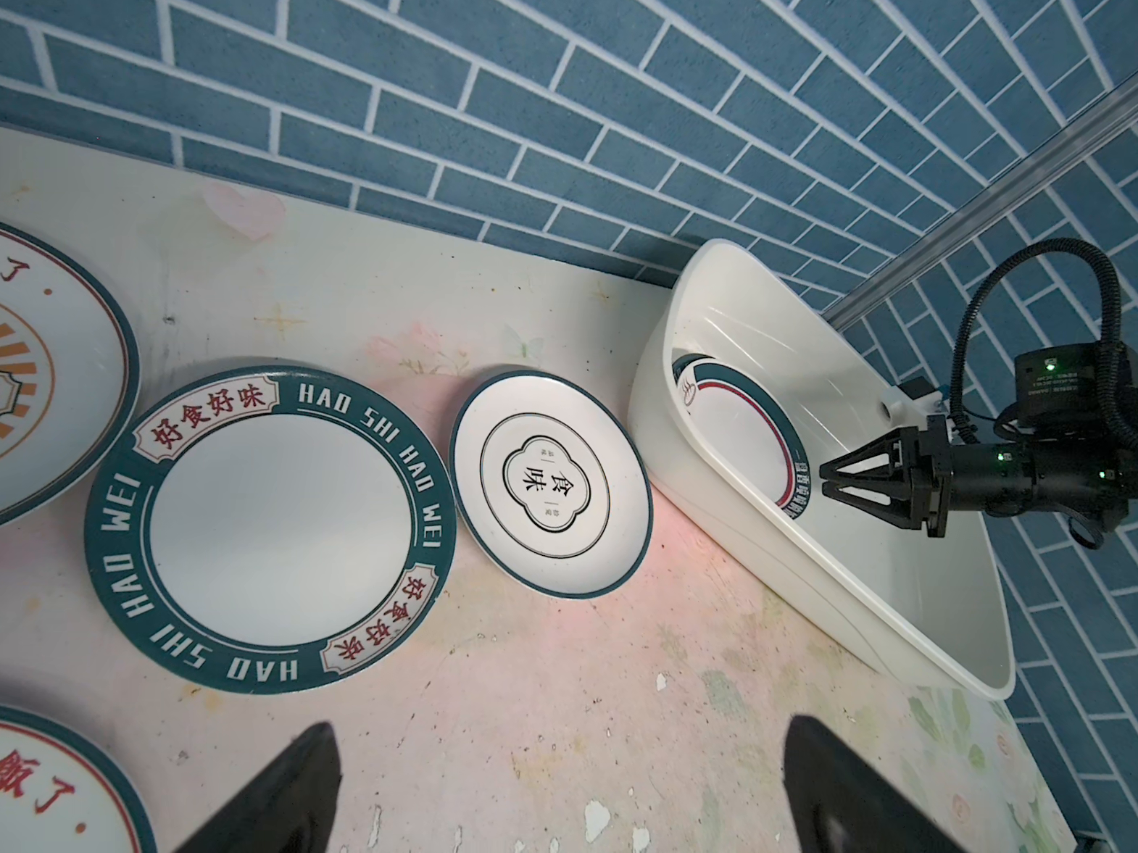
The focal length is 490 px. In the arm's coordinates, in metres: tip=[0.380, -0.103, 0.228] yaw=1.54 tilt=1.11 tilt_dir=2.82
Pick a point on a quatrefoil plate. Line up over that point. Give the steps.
Quatrefoil plate: at (549, 483)
Spot straight below the gripper: (354, 758)
Error right in the picture ≈ 0.107 m
Error up in the picture ≈ 0.174 m
Picture right, in the arm's axes = (cos(yaw), sin(yaw)) = (cos(1.54), sin(1.54)) = (0.031, 1.000)
Picture up, in the arm's axes = (-sin(yaw), cos(yaw)) = (-1.000, 0.031)
Move = error right * picture right + error up * picture up = 0.107 * (0.031, 1.000) + 0.174 * (-1.000, 0.031) = (-0.171, 0.112) m
Goal = tip + move = (0.380, -0.103) + (-0.171, 0.112) = (0.209, 0.009) m
Length of the move = sqrt((-0.171)^2 + 0.112^2) = 0.204 m
Already lined up (within 0.02 m)? 0.204 >= 0.02, so no
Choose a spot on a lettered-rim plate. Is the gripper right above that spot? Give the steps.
Lettered-rim plate: at (273, 526)
Spot straight below the gripper: (354, 758)
Error right in the picture ≈ -0.068 m
Error up in the picture ≈ 0.105 m
Picture right, in the arm's axes = (cos(yaw), sin(yaw)) = (cos(1.54), sin(1.54)) = (0.031, 1.000)
Picture up, in the arm's axes = (-sin(yaw), cos(yaw)) = (-1.000, 0.031)
Move = error right * picture right + error up * picture up = -0.068 * (0.031, 1.000) + 0.105 * (-1.000, 0.031) = (-0.107, -0.065) m
Goal = tip + move = (0.380, -0.103) + (-0.107, -0.065) = (0.273, -0.168) m
Length of the move = sqrt((-0.107)^2 + (-0.065)^2) = 0.125 m
Lined up (within 0.02 m)? 0.125 >= 0.02, so no
